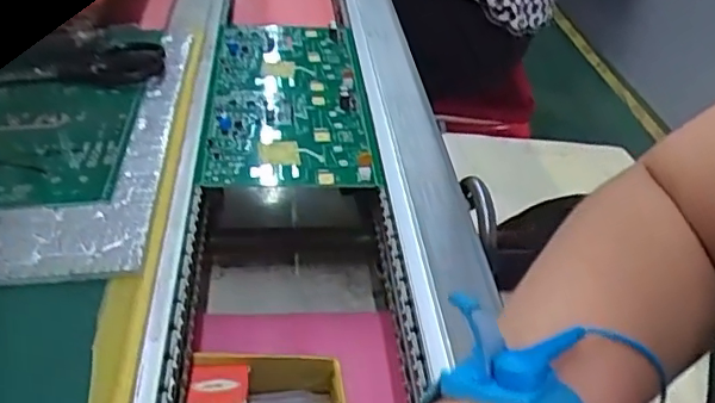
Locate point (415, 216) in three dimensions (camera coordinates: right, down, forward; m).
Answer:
(0.036, 0.009, 0.431)

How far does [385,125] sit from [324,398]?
0.21 metres

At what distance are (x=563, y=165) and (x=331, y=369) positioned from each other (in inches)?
24.45

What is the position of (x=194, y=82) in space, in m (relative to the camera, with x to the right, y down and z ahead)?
(-0.127, -0.093, 0.534)

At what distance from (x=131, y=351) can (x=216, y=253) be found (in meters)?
0.21

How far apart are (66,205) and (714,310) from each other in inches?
13.22

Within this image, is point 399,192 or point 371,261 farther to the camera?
point 371,261

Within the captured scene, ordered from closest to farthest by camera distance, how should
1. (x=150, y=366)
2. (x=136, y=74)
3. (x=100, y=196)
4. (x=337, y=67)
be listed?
(x=150, y=366) → (x=100, y=196) → (x=136, y=74) → (x=337, y=67)

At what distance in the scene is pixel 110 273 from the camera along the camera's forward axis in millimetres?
350

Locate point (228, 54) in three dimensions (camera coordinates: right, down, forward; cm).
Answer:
(-11.4, -13.0, 60.5)

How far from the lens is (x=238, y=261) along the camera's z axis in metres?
0.54

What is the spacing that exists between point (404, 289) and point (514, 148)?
0.59 m

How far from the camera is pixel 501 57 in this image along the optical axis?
1.09 meters

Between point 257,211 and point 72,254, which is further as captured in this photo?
point 257,211

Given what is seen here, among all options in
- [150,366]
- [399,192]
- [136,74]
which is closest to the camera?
[150,366]

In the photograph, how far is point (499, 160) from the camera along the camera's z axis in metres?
0.92

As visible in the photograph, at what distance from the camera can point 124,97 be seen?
0.49 m

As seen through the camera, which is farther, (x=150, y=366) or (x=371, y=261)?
(x=371, y=261)

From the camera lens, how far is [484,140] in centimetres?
92.3

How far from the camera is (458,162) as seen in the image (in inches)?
35.60

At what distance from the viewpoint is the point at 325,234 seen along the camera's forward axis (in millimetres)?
515

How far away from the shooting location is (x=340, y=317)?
48.6 centimetres

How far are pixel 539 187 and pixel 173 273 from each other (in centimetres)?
65.8
